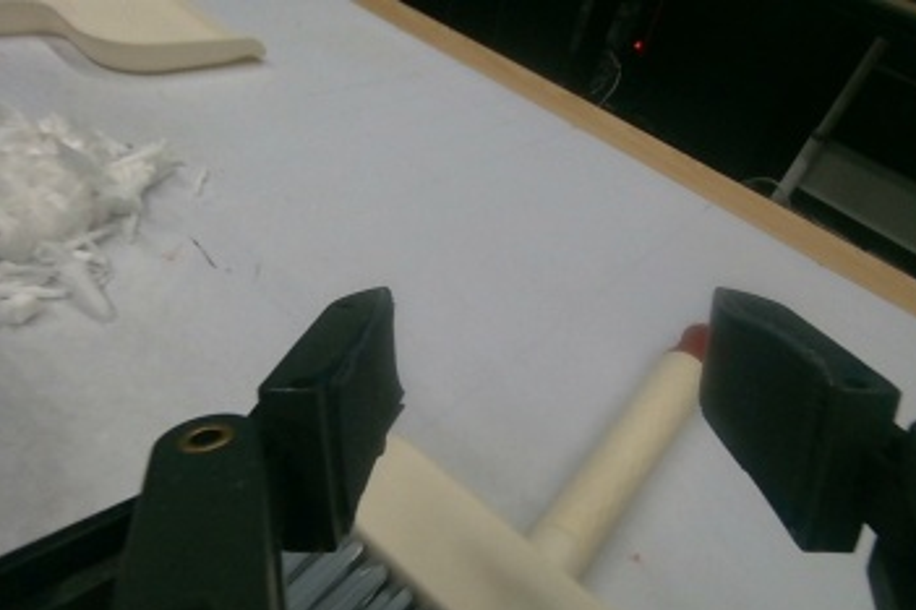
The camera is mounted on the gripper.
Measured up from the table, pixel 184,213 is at 0 cm.
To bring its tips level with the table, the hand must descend 10 cm.
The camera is 18 cm above the table.
